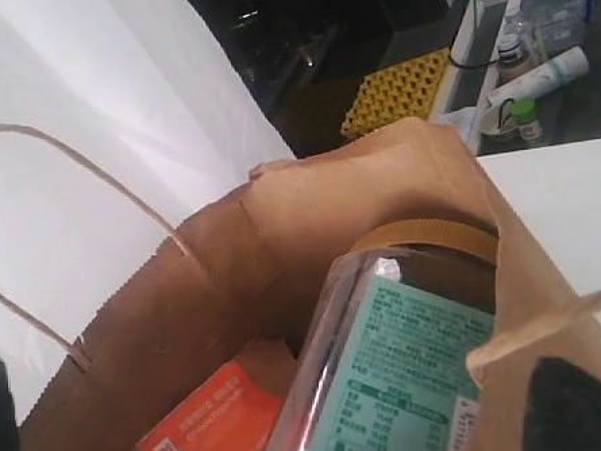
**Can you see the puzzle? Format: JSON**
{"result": false}

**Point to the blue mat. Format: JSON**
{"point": null}

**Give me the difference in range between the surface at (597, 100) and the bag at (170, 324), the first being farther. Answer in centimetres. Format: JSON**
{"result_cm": 139.7}

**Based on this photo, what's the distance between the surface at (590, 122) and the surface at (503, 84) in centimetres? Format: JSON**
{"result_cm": 25.8}

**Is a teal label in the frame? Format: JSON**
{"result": true}

